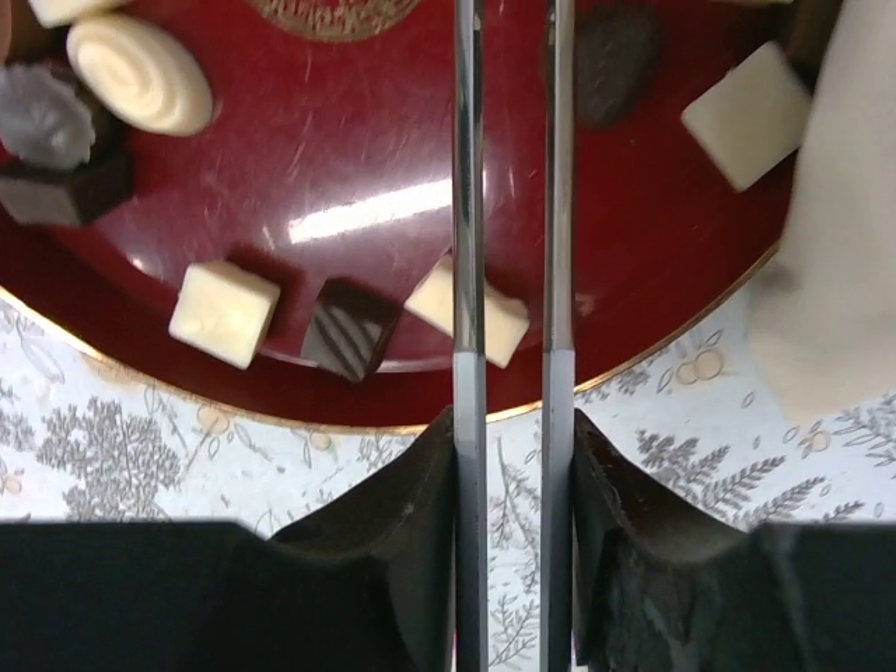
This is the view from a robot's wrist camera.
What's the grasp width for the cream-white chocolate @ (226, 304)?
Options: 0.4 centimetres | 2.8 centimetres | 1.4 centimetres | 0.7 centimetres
2.8 centimetres
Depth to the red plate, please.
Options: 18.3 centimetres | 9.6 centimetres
18.3 centimetres
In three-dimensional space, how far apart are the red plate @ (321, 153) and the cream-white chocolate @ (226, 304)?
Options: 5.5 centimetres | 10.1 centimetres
5.5 centimetres
